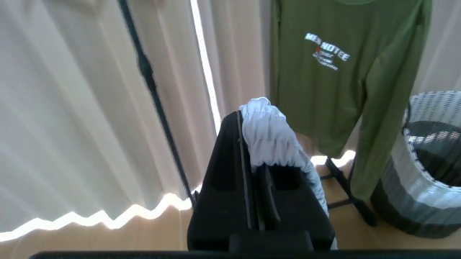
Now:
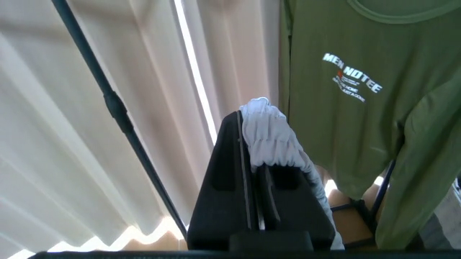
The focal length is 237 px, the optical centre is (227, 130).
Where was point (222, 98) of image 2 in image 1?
[222, 75]
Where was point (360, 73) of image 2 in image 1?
[333, 47]
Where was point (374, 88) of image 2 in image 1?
[343, 57]
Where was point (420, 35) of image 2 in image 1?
[372, 13]
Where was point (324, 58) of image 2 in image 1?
[306, 38]
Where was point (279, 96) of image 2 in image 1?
[270, 74]
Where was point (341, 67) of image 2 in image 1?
[318, 43]
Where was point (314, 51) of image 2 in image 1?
[298, 32]
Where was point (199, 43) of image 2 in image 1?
[205, 25]
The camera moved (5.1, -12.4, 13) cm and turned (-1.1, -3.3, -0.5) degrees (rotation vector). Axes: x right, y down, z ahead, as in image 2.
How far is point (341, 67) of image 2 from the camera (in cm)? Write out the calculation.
Match in image 1: (318, 43)
Lens distortion: small
Corrected for the turn = (318, 43) rotated by (1.1, 3.3, 0.5) degrees = (336, 36)
Disparity in y = 36 − 67 = -31 px
Pixels from centre = 36 − 130 = -94 px
Depth = (focal length × move down − pixels from centre × move ahead) ÷ disparity = (237 × (-12.4) − (-94) × 13) ÷ (-31) = (-2938.8 − (-1222)) ÷ (-31) = -1716.8 ÷ (-31) = 55.4 cm
